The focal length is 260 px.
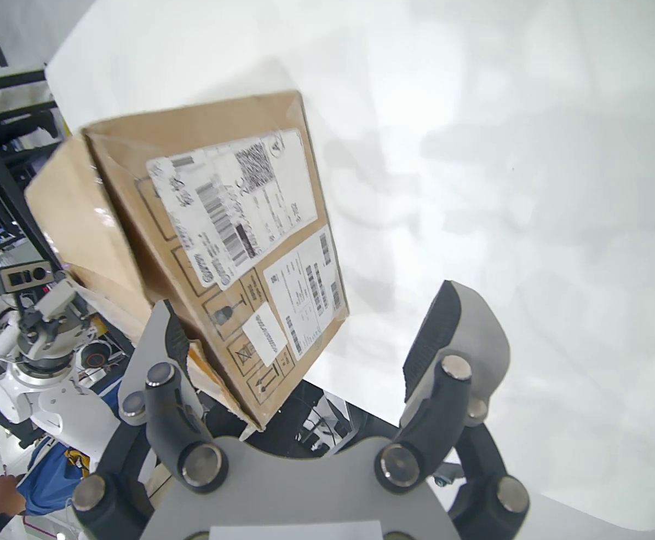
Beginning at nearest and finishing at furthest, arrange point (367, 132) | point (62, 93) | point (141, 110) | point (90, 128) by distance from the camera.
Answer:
point (90, 128) < point (367, 132) < point (141, 110) < point (62, 93)

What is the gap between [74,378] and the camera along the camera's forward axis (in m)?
0.38

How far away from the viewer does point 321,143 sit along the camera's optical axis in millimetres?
221

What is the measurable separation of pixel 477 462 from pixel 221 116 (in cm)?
19.4

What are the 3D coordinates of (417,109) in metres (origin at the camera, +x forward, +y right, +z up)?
(0.174, 0.060, 0.107)

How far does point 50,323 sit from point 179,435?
1.143ft

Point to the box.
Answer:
(233, 249)

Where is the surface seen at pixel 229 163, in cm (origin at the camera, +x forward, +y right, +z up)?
(16.0, -6.2, 6.5)

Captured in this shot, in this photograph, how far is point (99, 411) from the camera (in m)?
0.41

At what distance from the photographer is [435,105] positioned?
168 mm

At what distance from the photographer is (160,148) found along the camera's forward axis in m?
0.13

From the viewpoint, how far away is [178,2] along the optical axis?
21.5cm

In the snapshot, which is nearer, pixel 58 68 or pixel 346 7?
pixel 346 7

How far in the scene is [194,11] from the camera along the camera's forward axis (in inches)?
8.40

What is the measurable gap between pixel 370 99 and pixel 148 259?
179 mm

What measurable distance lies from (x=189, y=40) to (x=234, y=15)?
0.214 ft

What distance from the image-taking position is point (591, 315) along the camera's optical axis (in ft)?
0.60

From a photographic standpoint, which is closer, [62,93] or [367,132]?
[367,132]
